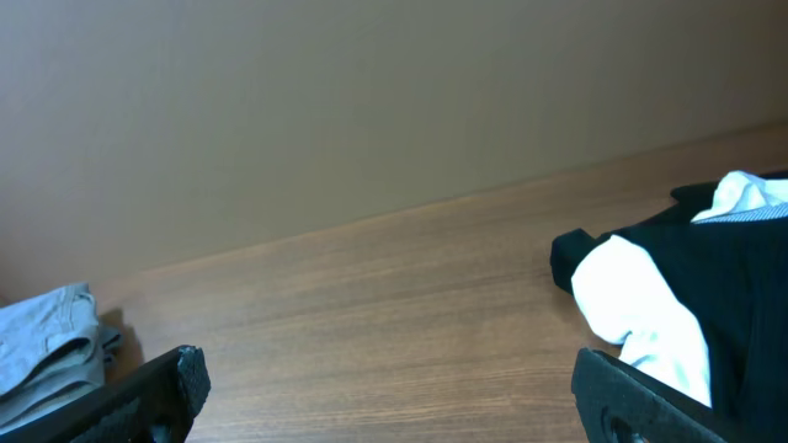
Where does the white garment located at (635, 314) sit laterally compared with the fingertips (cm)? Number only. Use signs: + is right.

17.1

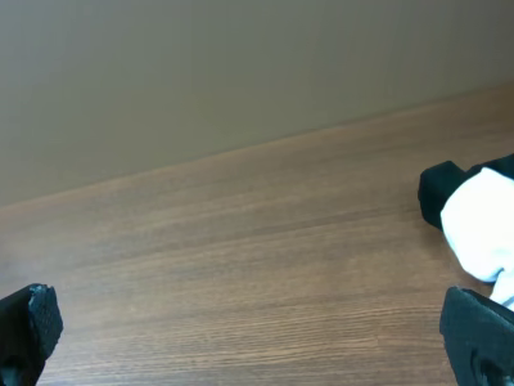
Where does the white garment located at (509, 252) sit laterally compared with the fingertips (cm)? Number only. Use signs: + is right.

17.6

